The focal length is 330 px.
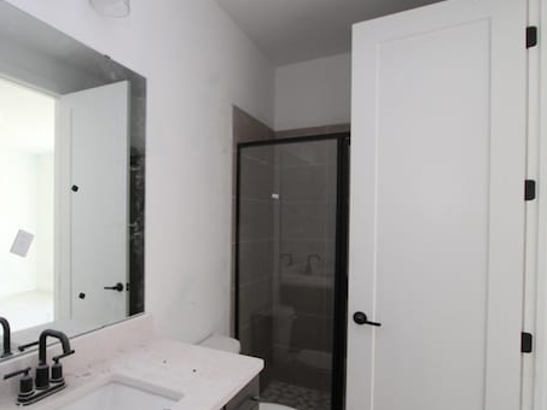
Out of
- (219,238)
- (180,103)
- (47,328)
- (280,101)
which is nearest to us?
(47,328)

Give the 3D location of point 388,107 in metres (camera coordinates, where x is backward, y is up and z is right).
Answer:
(-1.69, 0.46, 0.53)

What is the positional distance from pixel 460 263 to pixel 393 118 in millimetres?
720

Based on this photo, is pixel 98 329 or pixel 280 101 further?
pixel 280 101

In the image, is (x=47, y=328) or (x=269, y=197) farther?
(x=269, y=197)

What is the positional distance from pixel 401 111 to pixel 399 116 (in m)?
0.02

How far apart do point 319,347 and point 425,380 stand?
0.77 metres

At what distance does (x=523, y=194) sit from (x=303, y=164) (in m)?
1.12

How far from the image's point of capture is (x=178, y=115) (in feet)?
5.45

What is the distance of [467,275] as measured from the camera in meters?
1.56

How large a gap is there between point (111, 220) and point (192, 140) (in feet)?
2.24

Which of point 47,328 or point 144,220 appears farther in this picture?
point 144,220

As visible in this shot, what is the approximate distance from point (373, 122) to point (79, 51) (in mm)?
1313

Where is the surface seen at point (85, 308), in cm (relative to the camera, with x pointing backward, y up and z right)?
(-115, -39, -71)

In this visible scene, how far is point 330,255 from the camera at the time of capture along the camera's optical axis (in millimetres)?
2127

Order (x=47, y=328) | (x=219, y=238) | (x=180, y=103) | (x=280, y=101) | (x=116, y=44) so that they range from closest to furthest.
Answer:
(x=47, y=328), (x=116, y=44), (x=180, y=103), (x=219, y=238), (x=280, y=101)

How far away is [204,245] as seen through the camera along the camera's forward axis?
190 cm

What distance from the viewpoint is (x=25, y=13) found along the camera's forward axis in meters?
0.94

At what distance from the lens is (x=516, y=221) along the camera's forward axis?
151cm

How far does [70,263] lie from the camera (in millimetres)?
1124

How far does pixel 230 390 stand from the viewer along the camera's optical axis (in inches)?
38.2

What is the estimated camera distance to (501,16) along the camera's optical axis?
5.12 feet

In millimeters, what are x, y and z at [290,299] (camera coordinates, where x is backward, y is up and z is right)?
(-2369, -677, 104)
